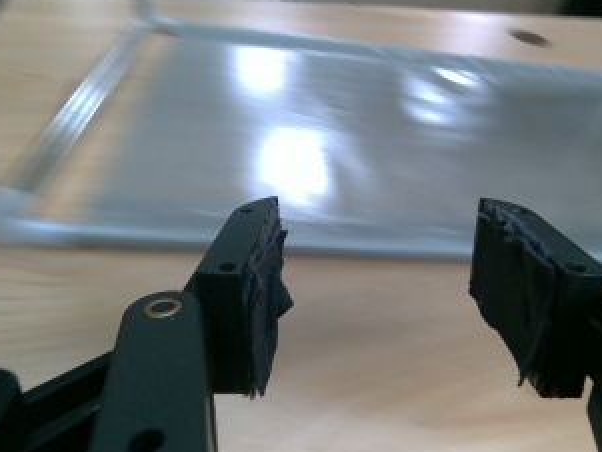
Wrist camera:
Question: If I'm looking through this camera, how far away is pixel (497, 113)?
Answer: roughly 34.1 cm

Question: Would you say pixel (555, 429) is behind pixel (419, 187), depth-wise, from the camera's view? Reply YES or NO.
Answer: NO

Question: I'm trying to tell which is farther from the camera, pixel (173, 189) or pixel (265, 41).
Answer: pixel (265, 41)

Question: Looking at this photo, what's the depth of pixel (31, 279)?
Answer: roughly 18.8 cm

